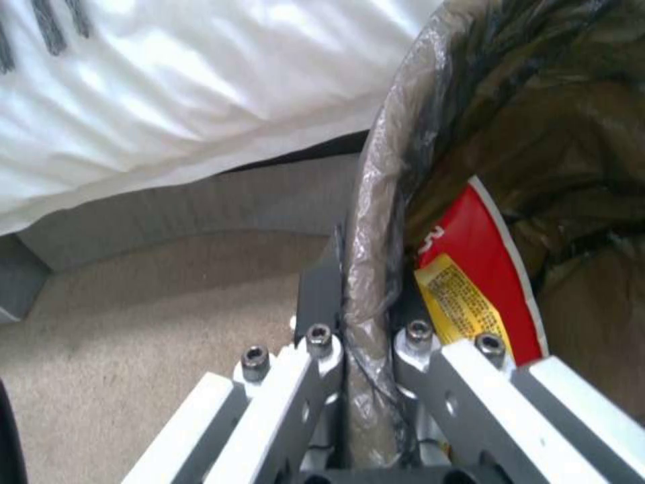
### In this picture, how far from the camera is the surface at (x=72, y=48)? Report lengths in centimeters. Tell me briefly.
Measured from the camera, the surface at (x=72, y=48) is 33 cm away.

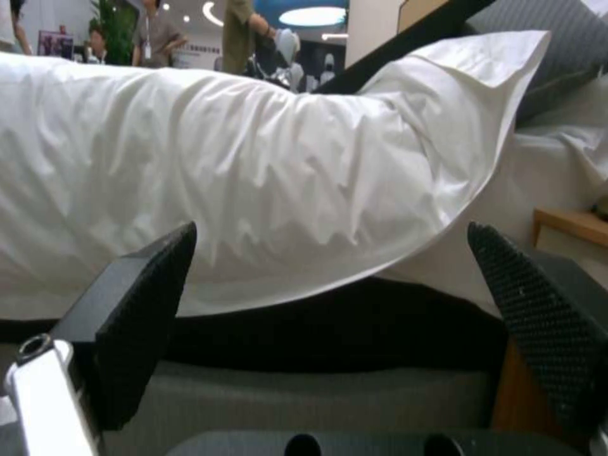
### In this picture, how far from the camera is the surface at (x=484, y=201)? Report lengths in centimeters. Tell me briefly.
Measured from the camera, the surface at (x=484, y=201) is 49 cm away.

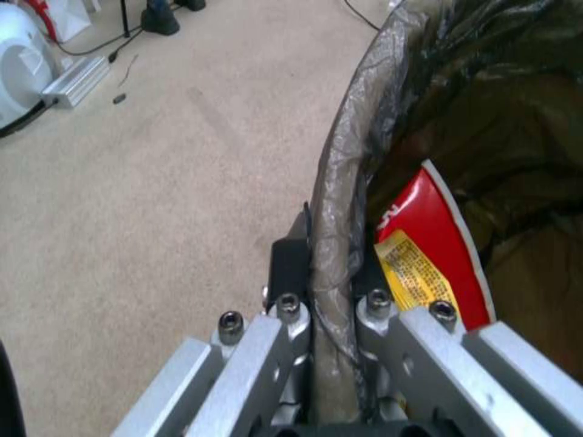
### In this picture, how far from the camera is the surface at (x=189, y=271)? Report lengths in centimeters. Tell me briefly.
Measured from the camera, the surface at (x=189, y=271) is 65 cm away.

